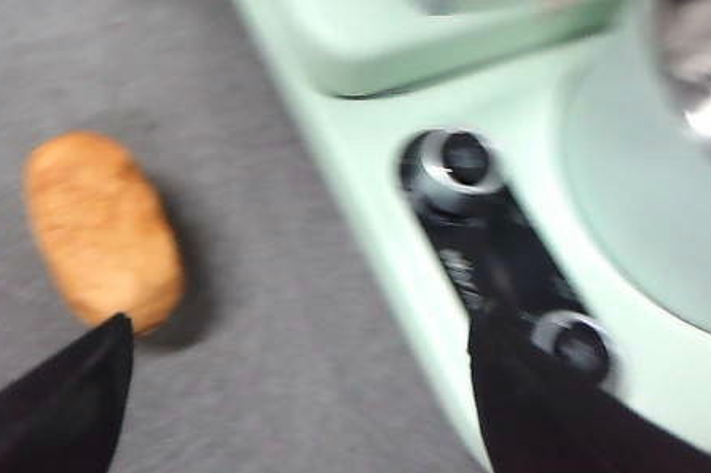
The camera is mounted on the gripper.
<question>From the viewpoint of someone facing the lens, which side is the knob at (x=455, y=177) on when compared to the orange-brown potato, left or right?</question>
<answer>Left</answer>
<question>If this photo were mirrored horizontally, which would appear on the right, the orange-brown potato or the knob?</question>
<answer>The orange-brown potato</answer>
